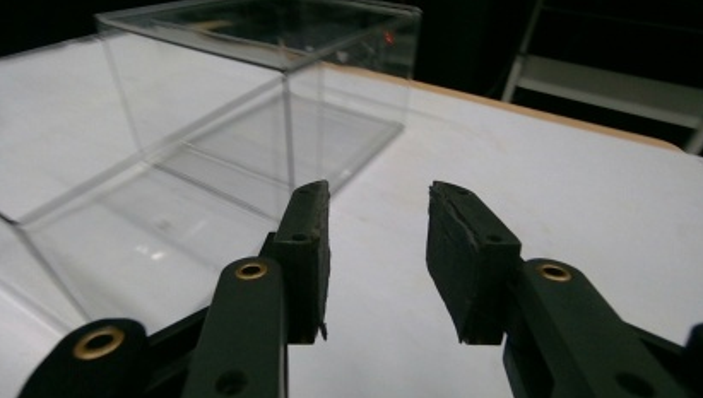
| estimated depth of pixel column 259, row 35 | 0.358m. |
| estimated depth of pixel column 626, row 282 | 0.235m. |
| which farther pixel column 539, row 204 vs pixel column 197, row 292 | Pixel column 539, row 204. |
